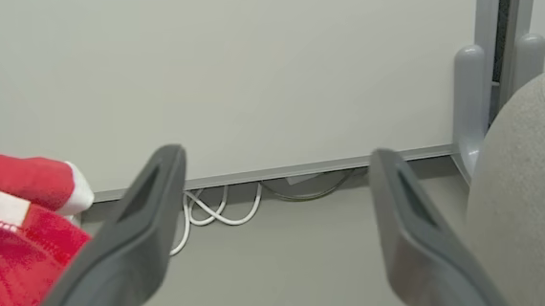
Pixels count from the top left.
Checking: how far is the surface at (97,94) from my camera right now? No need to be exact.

26 in

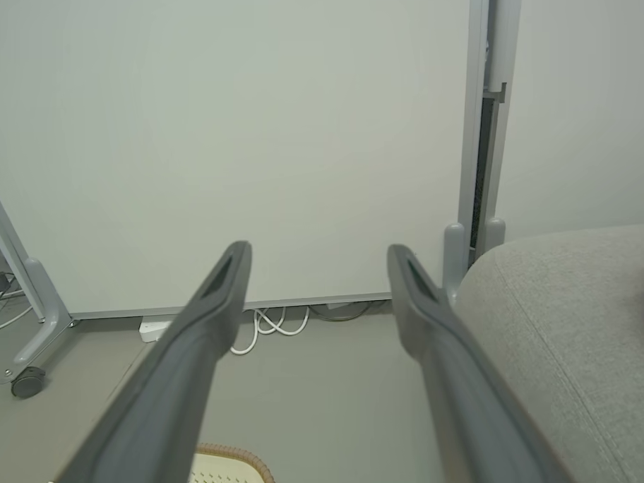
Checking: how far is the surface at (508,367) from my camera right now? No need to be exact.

13 in

